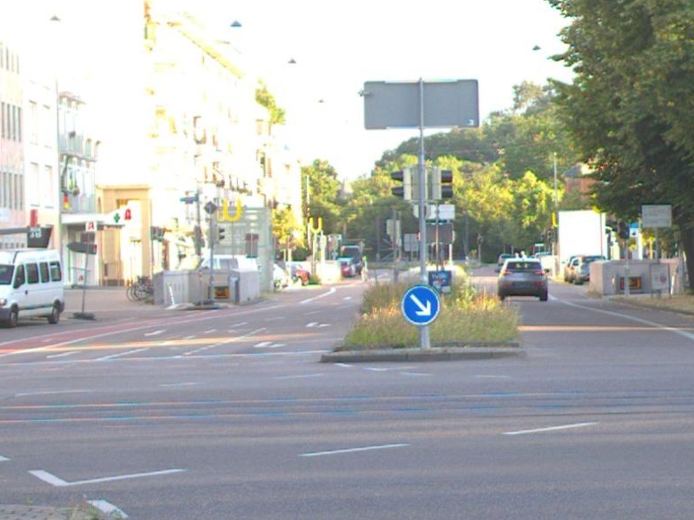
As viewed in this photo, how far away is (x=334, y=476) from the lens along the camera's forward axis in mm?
22422

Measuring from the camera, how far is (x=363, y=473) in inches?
892

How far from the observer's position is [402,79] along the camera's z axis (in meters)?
53.1

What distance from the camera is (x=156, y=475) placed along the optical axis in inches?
896

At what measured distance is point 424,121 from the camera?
53.2 m

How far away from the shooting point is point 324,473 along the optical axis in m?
22.7

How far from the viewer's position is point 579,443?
2537 cm

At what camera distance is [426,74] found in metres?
53.1

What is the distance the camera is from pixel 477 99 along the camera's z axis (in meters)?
53.2
